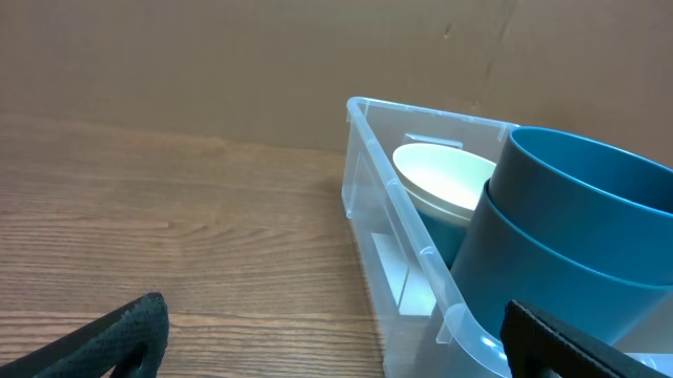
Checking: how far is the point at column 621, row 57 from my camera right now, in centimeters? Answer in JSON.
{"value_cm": 61.7}

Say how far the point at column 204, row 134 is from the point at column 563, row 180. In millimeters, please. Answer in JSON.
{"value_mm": 552}

